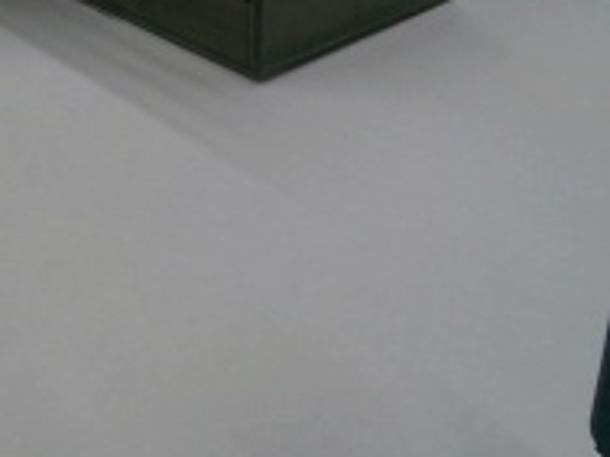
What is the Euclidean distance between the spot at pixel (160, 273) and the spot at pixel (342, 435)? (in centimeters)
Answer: 7.1 cm
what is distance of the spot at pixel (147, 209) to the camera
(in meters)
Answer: Roughly 0.220 m.
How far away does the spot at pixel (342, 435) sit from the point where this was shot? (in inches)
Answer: 6.2 in.
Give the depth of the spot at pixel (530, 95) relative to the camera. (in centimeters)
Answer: It's about 29.0 cm away.
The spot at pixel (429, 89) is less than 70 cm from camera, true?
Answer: Yes.
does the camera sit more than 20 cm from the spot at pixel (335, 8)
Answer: Yes.
